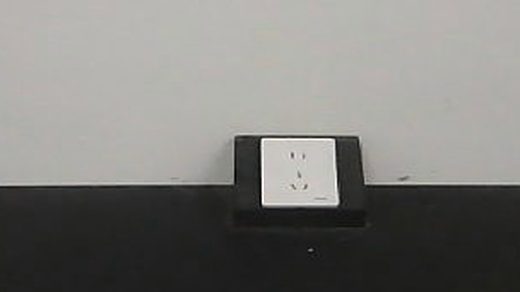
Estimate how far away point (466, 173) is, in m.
1.00
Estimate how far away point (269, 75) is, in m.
0.96
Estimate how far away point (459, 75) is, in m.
0.95
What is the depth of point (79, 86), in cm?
95.7
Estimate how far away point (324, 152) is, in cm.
95.1
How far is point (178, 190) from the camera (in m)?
1.01
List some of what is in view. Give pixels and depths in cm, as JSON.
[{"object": "black socket mounting box", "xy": [248, 209], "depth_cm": 92.5}]
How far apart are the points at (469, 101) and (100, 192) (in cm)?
44.5
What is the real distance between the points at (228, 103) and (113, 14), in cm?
16.6
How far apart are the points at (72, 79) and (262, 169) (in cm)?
23.8
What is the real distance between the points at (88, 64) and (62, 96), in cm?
5.2
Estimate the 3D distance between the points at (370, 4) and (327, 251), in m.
0.27
